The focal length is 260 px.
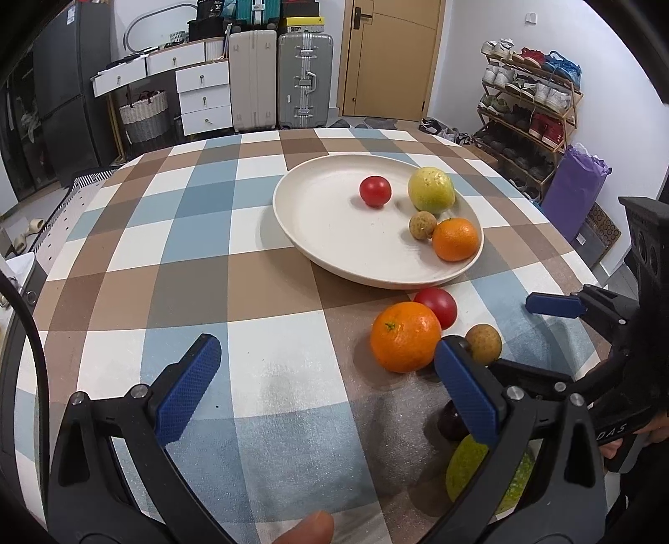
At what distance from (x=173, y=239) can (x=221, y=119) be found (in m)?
1.725

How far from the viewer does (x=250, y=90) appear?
1401mm

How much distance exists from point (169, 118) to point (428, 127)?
2.336 metres

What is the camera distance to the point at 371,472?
10.4 centimetres

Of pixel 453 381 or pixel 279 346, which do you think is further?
pixel 279 346

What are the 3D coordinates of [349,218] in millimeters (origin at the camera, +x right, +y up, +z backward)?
(21, 43, -244)

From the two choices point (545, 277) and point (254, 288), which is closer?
point (254, 288)

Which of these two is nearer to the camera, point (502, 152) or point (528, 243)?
point (528, 243)

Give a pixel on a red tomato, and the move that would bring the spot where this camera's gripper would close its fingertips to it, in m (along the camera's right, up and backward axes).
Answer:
[376, 190], offset (0.048, 0.106, -0.114)

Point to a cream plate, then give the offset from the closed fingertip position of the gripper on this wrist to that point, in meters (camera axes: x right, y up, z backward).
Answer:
(326, 217), offset (-0.001, 0.078, -0.112)

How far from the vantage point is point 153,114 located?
1256 millimetres

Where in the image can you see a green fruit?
[472, 465]

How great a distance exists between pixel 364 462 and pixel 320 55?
75.39 inches

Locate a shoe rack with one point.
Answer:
(527, 109)

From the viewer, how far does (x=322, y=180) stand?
280 mm

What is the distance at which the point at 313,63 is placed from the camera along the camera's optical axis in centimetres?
134.1

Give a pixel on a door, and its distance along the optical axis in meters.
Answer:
(389,59), 1.899 meters

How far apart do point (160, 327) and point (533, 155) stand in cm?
189.3

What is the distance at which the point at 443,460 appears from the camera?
0.106 m

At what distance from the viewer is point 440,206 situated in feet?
0.776

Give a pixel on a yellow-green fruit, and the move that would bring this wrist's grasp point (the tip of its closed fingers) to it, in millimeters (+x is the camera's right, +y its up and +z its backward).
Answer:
(430,188), offset (102, 108, -102)

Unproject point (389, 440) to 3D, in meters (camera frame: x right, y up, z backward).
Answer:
(0.035, -0.100, -0.117)

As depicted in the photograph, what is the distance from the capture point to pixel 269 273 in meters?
0.198
